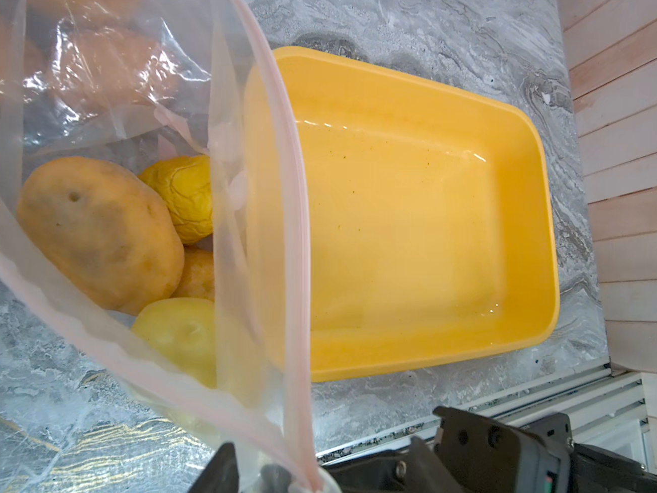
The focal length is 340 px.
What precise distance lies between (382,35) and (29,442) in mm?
485

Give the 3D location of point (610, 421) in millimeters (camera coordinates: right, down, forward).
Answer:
(428, 249, 510)

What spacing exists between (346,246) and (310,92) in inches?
5.54

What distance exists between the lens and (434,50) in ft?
1.46

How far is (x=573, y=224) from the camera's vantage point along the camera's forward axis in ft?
1.76

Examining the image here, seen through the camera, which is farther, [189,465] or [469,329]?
[469,329]

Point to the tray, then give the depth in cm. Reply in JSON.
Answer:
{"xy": [423, 188], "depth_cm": 40.2}

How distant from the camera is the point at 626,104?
1.866ft

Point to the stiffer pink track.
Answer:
(303, 247)

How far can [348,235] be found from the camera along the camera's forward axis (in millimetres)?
349

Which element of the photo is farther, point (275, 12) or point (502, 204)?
point (502, 204)

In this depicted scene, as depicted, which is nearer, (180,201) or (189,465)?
(180,201)

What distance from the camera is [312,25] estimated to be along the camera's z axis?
0.37 m

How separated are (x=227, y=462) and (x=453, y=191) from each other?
0.40m

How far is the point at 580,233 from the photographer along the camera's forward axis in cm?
54.3

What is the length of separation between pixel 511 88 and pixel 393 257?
331 millimetres

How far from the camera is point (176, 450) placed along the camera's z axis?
0.848 feet

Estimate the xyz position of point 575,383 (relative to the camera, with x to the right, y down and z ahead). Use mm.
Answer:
(360, 189, 493)

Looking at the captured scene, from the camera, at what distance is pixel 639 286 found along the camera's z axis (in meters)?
0.56

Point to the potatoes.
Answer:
(99, 236)
